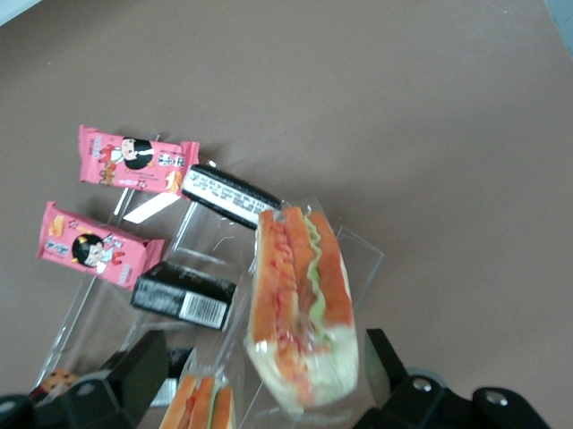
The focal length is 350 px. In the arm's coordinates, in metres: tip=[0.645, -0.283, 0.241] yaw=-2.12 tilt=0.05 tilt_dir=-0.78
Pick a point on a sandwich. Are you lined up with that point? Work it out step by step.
Sandwich: pixel (299, 305)
Going straight down, the gripper lands at: (268, 332)
Error right in the image ≈ 0.015 m
Error up in the image ≈ 0.008 m
Image right, in the arm's axes = (cos(yaw), sin(yaw)) = (cos(-2.12), sin(-2.12)) = (-0.522, -0.853)
Image up, in the arm's axes = (-sin(yaw), cos(yaw)) = (0.853, -0.522)
Move = error right × image right + error up × image up = 0.015 × (-0.522, -0.853) + 0.008 × (0.853, -0.522) = (-0.001, -0.017) m
Target = tip + move = (0.645, -0.283) + (-0.001, -0.017) = (0.644, -0.300) m
Length of the move = √((-0.001)² + (-0.017)²) = 0.017 m
Lined up (within 0.02 m)? 0.017 < 0.02, so yes
